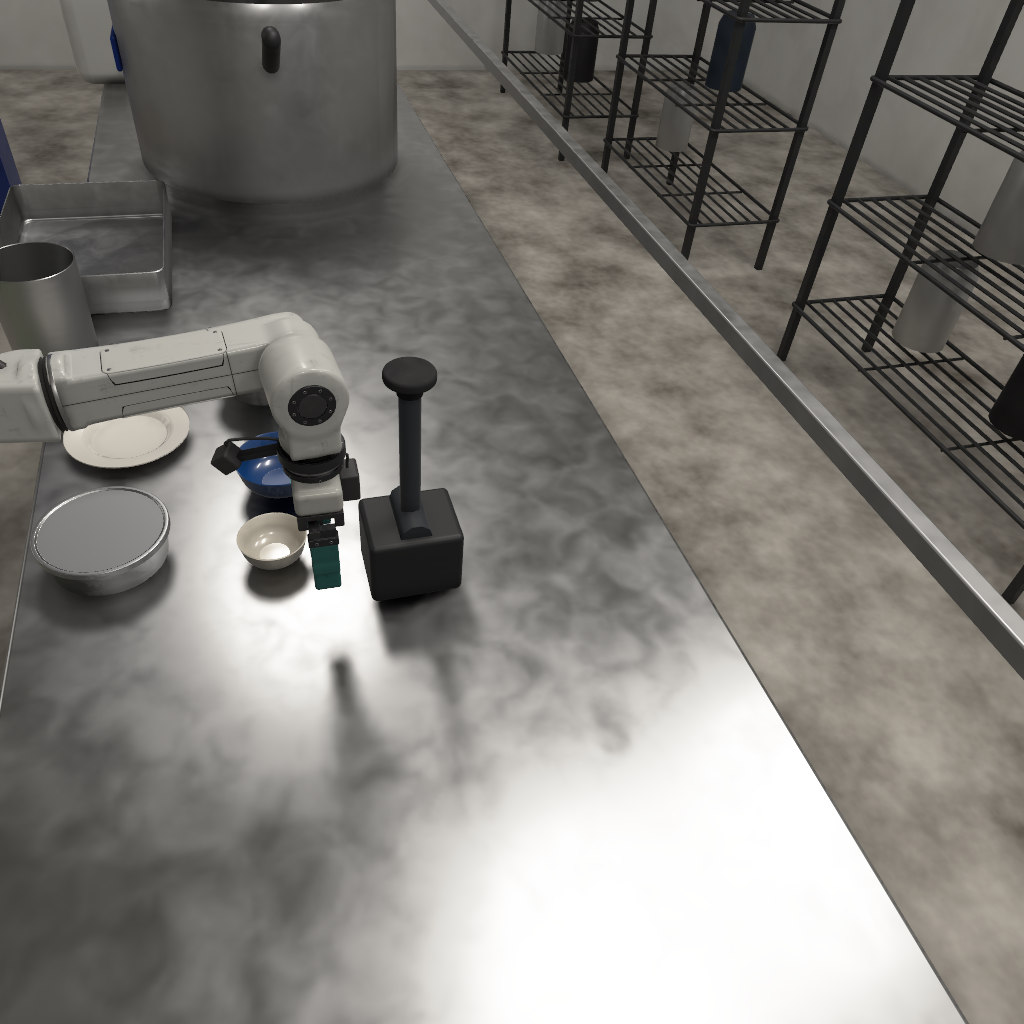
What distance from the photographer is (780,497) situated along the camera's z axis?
2688mm

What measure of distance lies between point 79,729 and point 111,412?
1.197ft

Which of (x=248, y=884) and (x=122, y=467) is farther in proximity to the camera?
(x=122, y=467)

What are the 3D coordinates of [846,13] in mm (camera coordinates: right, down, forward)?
(2075, -3093, 5092)

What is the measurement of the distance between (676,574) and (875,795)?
115.2cm

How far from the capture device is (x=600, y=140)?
5.025 metres

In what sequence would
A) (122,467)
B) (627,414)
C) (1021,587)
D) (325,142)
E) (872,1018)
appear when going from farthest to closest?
1. (627,414)
2. (1021,587)
3. (325,142)
4. (122,467)
5. (872,1018)

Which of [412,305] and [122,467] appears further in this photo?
[412,305]

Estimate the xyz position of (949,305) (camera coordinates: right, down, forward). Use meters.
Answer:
(1.435, -0.677, 2.692)

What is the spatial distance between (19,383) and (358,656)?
47.0 centimetres

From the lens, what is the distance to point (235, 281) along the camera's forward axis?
1.638 meters

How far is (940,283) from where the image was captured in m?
2.466

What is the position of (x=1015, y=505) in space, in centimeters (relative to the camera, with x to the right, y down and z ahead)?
(169.2, -2.2, 275.7)

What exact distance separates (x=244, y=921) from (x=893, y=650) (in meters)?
1.969

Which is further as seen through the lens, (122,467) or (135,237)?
(135,237)

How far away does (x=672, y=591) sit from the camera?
1.123m

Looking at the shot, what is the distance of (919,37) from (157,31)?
14.746 feet

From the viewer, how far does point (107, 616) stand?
1.015 m

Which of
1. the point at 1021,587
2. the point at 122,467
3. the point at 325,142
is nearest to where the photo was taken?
the point at 122,467

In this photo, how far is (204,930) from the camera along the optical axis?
76.3cm

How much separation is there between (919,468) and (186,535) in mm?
2559

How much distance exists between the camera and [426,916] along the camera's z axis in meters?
0.788

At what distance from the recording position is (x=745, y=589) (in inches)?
93.47
